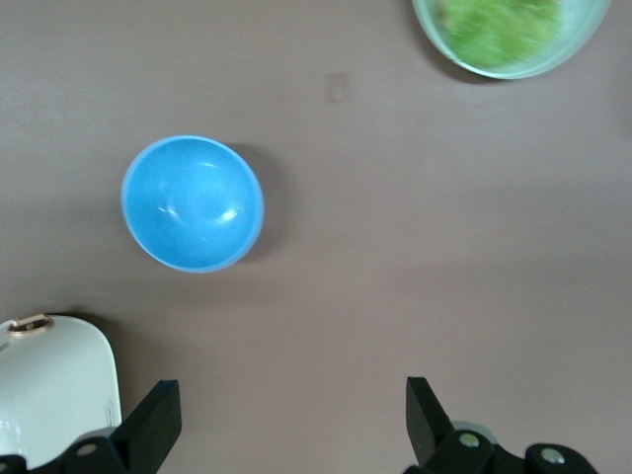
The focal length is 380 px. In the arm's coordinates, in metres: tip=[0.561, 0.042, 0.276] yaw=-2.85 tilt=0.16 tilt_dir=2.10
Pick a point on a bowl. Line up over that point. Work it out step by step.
Bowl: at (192, 197)
Spot straight below the gripper: (299, 236)
Offset right in the image ≈ -0.115 m
Offset up in the image ≈ 0.047 m
Image right, in the arm's axes = (cos(yaw), sin(yaw)) = (cos(-2.85), sin(-2.85)) = (-0.958, -0.287)
Image up, in the arm's axes = (-sin(yaw), cos(yaw)) = (0.287, -0.958)
Move = offset right · image right + offset up · image up = -0.115 · (-0.958, -0.287) + 0.047 · (0.287, -0.958) = (0.124, -0.012) m
New position = tip + move = (0.561, 0.042) + (0.124, -0.012) = (0.685, 0.030) m
Length of the move = √(0.124² + (-0.012)²) = 0.125 m
Lined up already (within 0.02 m)? 0.125 ≥ 0.02, so no
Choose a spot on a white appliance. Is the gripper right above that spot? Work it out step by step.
White appliance: at (57, 369)
Spot straight below the gripper: (299, 236)
Offset right in the image ≈ -0.245 m
Offset up in the image ≈ -0.110 m
Image right, in the arm's axes = (cos(yaw), sin(yaw)) = (cos(-2.85), sin(-2.85)) = (-0.958, -0.287)
Image up, in the arm's axes = (-sin(yaw), cos(yaw)) = (0.287, -0.958)
Move = offset right · image right + offset up · image up = -0.245 · (-0.958, -0.287) + (-0.110) · (0.287, -0.958) = (0.203, 0.176) m
New position = tip + move = (0.561, 0.042) + (0.203, 0.176) = (0.764, 0.218) m
Length of the move = √(0.203² + 0.176²) = 0.269 m
Lined up (within 0.02 m)? 0.269 ≥ 0.02, so no
